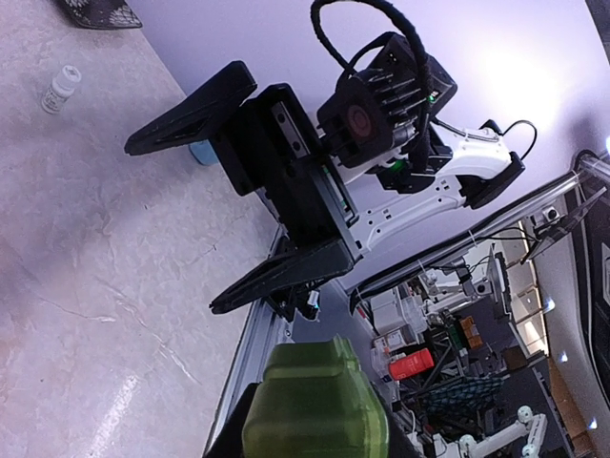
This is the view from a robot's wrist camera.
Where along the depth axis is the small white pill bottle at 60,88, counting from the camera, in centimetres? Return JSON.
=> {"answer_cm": 26.3}
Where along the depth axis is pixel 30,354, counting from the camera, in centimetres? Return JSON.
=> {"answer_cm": 17.4}
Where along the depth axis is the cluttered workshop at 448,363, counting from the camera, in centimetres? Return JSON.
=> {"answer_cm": 348.7}
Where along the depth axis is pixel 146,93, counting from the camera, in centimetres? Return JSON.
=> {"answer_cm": 47.3}
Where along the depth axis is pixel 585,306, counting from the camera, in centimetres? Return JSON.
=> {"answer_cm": 332.9}
